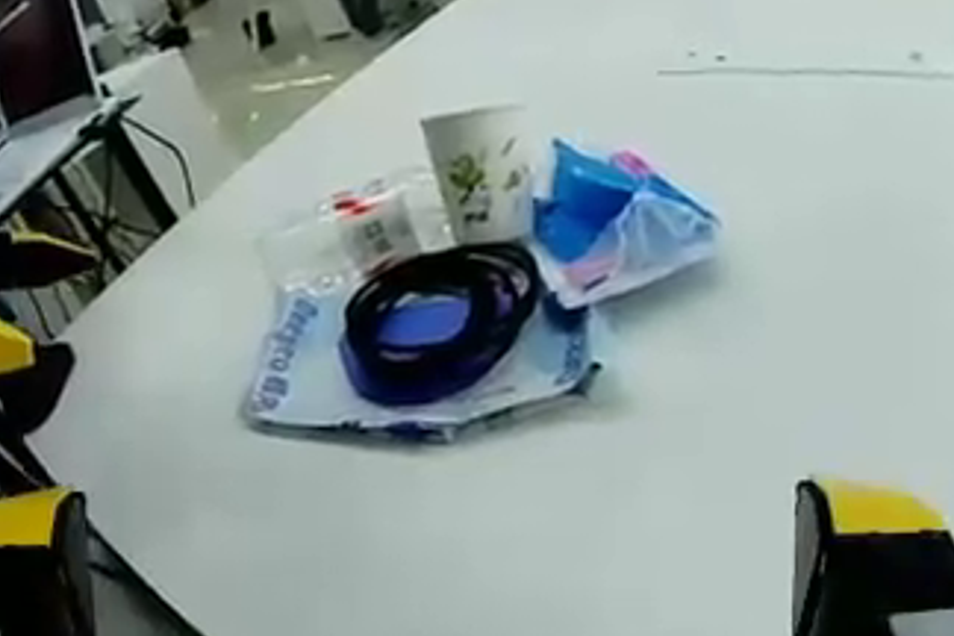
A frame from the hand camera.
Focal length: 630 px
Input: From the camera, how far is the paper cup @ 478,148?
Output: ~14.1 inches.
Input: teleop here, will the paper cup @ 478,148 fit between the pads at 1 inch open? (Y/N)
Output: N.
